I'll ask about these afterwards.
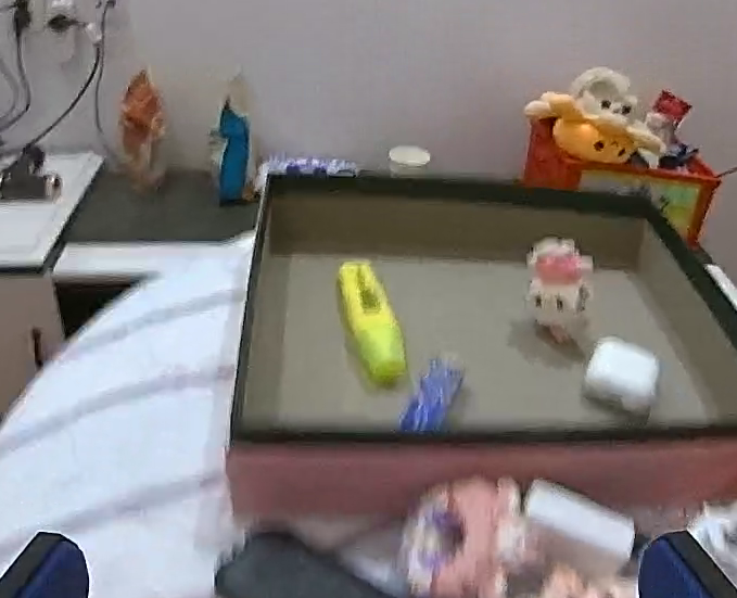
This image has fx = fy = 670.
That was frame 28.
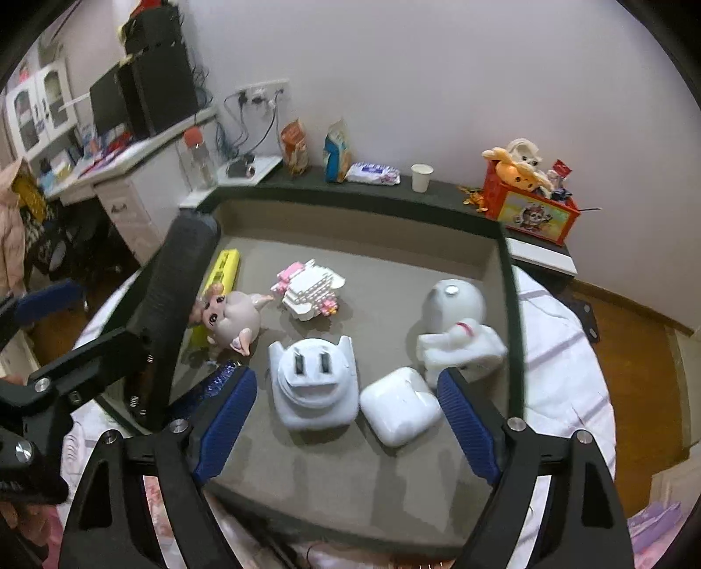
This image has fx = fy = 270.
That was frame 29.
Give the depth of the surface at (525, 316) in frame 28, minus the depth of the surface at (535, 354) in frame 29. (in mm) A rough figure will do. 241 mm.
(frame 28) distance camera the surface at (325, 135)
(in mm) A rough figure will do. Approximately 1262 mm.
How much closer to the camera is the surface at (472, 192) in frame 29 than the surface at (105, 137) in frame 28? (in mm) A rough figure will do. 321 mm.
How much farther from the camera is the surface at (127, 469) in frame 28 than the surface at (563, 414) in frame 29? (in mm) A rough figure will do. 150 mm.
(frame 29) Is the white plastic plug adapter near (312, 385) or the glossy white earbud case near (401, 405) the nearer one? The white plastic plug adapter.
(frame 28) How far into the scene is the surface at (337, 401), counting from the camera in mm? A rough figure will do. Approximately 343 mm.
